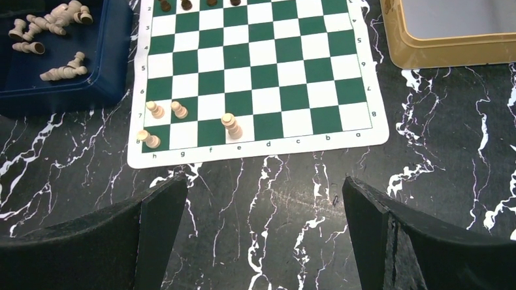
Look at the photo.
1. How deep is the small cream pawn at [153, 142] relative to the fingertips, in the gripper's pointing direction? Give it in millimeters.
Around 157 millimeters to go.
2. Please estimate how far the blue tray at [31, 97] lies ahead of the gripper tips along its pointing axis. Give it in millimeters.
199 millimeters or so.
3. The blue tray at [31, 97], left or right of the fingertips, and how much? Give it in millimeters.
299 millimeters to the left, more or less.
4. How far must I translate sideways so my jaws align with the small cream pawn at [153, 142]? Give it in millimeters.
It comes to 148 millimeters to the left.
